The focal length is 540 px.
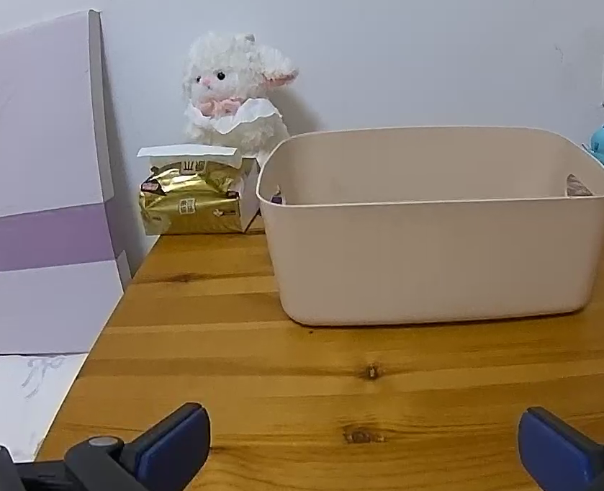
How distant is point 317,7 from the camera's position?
754 millimetres

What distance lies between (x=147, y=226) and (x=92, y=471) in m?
0.616

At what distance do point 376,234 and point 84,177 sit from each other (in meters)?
0.564

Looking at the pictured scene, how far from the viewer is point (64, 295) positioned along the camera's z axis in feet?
2.816

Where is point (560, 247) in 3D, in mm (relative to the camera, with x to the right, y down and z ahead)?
(203, -1, 390)

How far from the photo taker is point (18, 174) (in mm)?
795

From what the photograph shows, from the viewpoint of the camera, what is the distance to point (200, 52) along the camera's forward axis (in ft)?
2.294

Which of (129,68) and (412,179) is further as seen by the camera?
(129,68)

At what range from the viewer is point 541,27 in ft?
2.420

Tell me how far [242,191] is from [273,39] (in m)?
0.279

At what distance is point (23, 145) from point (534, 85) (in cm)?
82.5

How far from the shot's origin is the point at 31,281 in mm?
853

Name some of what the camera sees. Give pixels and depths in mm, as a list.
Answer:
- gold tissue pack [189, 196]: 656 mm
- white plush lamb [235, 102]: 711 mm
- tabletop [436, 390]: 380 mm
- beige bin [433, 228]: 389 mm

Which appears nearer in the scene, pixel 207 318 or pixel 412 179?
pixel 207 318

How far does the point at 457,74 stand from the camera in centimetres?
78.6

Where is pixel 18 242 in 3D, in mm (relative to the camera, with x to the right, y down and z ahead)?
(-486, -13, 830)

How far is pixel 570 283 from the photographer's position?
0.408 metres

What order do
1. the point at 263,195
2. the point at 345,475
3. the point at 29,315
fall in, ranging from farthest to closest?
the point at 29,315
the point at 263,195
the point at 345,475
